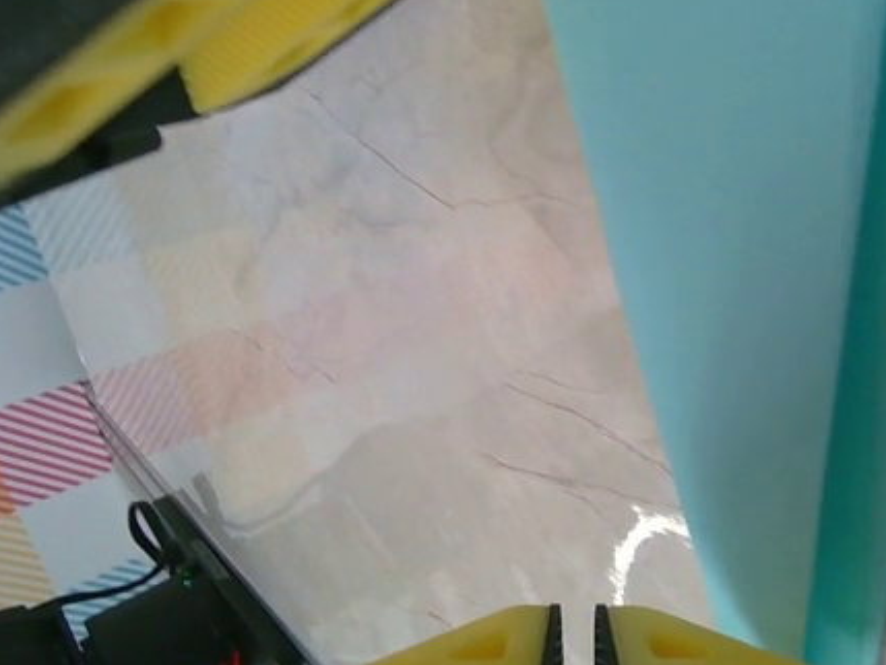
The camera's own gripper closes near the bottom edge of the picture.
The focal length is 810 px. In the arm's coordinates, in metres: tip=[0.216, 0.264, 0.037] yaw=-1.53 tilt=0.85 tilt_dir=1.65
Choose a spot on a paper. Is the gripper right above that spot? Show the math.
Paper: at (740, 211)
Spot straight below the gripper: (737, 531)
Error right in the picture: about -0.003 m
Error up in the picture: about 0.044 m
Picture right, in the arm's axes = (cos(yaw), sin(yaw)) = (cos(-1.53), sin(-1.53)) = (0.041, -0.999)
Picture up, in the arm's axes = (-sin(yaw), cos(yaw)) = (0.999, 0.041)
Move = error right * picture right + error up * picture up = -0.003 * (0.041, -0.999) + 0.044 * (0.999, 0.041) = (0.044, 0.005) m
New position = tip + move = (0.216, 0.264) + (0.044, 0.005) = (0.260, 0.269) m
Distance to move = sqrt(0.044^2 + 0.005^2) = 0.044 m
Lined up (within 0.02 m)? 0.044 >= 0.02, so no
